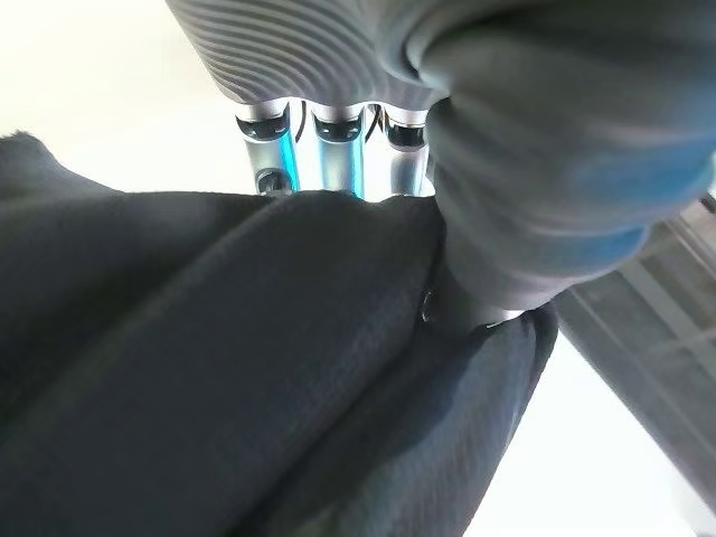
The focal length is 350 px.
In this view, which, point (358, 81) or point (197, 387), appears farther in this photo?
point (358, 81)

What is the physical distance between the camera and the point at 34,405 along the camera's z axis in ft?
0.161

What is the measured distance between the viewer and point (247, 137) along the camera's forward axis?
0.364 feet

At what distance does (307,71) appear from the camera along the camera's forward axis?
7.5 cm

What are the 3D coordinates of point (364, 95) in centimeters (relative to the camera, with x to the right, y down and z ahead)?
(0.0, -4.3, 7.8)

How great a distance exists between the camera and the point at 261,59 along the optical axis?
0.074m

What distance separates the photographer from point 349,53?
2.55 inches

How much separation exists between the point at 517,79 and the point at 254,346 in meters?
0.053

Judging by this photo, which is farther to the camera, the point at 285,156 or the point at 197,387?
the point at 285,156

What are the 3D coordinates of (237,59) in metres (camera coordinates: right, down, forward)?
(-0.027, -0.049, 0.074)

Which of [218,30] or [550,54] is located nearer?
[550,54]

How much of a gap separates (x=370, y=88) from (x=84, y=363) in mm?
73

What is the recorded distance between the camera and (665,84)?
0.033m

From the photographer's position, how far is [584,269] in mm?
55

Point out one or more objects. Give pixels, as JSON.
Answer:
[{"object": "dark cloth", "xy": [224, 369]}]

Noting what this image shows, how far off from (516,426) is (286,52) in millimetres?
91

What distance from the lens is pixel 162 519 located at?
0.047m
